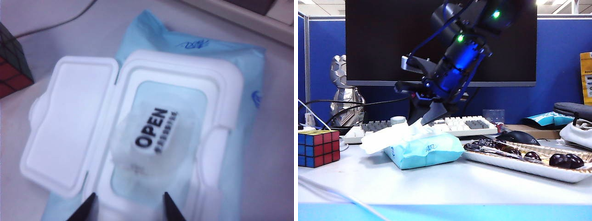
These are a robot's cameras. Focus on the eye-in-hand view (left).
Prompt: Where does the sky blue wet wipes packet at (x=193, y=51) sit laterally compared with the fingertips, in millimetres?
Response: Right 42 millimetres

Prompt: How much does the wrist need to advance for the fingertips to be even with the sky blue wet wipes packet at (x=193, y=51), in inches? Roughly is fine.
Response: Roughly 4 inches

